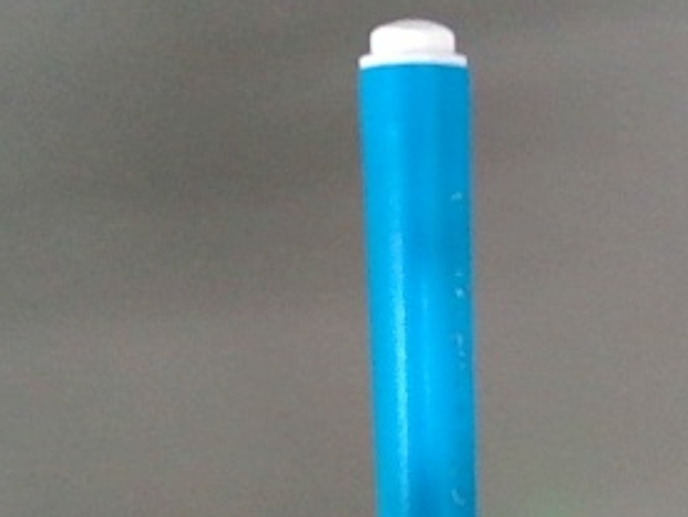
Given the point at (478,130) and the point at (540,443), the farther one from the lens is the point at (540,443).
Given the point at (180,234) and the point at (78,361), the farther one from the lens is the point at (78,361).
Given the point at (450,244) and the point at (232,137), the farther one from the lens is the point at (232,137).
